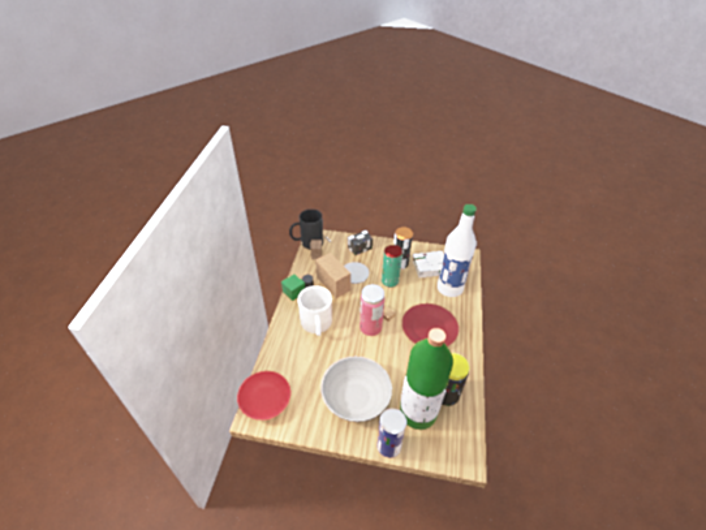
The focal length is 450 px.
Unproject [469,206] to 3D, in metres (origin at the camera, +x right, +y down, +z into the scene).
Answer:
(0.293, -0.148, 1.143)

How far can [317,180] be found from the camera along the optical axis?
289.8 centimetres

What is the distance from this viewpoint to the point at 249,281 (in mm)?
1689

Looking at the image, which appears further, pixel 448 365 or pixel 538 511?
pixel 538 511

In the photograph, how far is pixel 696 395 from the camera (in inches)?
74.37

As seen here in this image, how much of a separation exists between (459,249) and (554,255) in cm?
147.5

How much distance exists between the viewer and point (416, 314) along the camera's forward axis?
1271 mm

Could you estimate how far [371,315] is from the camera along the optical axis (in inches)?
45.50

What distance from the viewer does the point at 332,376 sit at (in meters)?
1.11

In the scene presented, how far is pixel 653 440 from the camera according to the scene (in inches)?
69.03

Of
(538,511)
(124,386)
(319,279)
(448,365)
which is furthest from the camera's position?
(538,511)

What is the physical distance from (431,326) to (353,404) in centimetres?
31.7

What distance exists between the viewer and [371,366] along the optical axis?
3.683 feet

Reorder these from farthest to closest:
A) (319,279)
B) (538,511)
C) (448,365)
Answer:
(538,511) > (319,279) > (448,365)

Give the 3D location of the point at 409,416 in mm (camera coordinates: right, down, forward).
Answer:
(126, 338, 1021)

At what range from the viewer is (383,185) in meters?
2.87

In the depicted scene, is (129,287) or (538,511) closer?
(129,287)

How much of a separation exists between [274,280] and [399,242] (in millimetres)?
1113

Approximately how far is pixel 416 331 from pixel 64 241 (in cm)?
219.6

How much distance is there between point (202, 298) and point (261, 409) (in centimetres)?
40.4

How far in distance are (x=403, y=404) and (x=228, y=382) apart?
0.82 metres

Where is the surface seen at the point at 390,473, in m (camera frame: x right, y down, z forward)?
(0.133, 0.752, 1.647)
